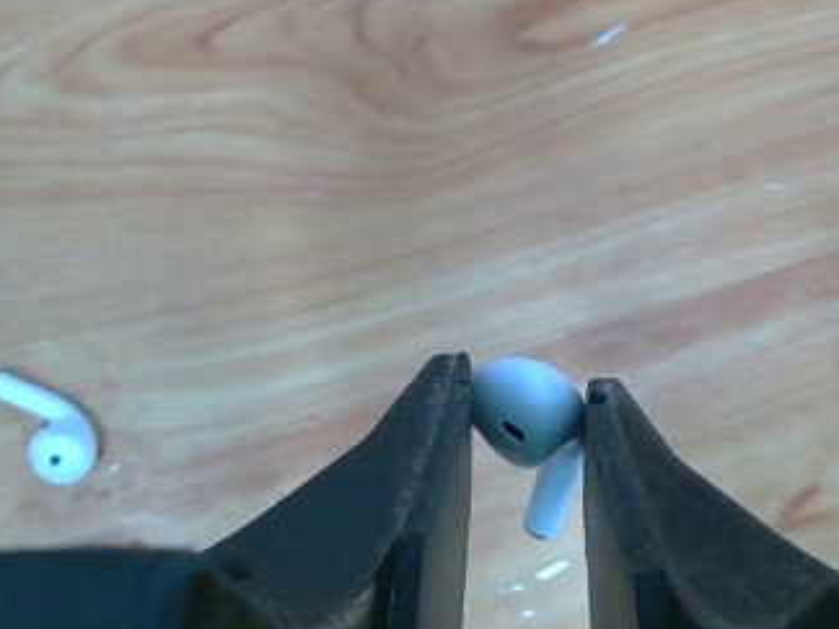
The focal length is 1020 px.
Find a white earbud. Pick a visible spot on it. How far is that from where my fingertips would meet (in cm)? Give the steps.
Where the fingertips would meet: at (526, 394), depth: about 14.9 cm
White earbud: at (63, 451), depth: about 24.8 cm
Forward = object depth - fingertip depth = 24.8 - 14.9 = 9.9 cm
Right of the fingertips: about -11.4 cm
Down from the fingertips: about 2.7 cm
Distance = sqrt(forward^2 + right^2 + down^2) = sqrt(9.9^2 + (-11.4)^2 + 2.7^2) = 15.3 cm
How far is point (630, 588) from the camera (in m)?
0.074
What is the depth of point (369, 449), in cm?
10.9
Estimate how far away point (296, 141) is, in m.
0.271
